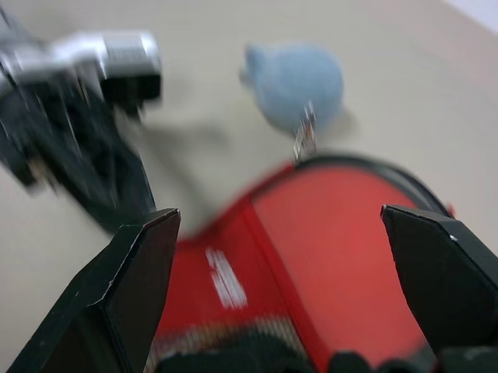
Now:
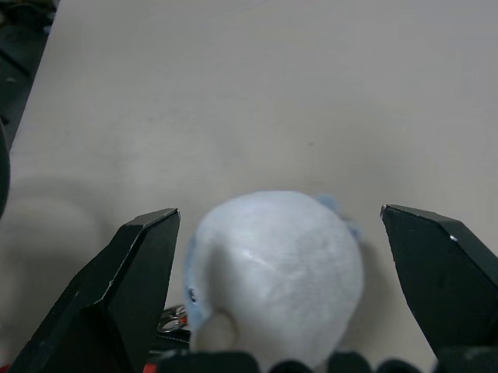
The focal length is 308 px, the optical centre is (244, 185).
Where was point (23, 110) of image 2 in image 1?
out of view
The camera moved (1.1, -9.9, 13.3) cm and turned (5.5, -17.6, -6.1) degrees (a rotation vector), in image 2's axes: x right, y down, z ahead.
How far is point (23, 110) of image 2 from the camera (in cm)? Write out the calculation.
In image 1: out of view, so can't triangulate
Estimated depth ≈ 25.7 cm
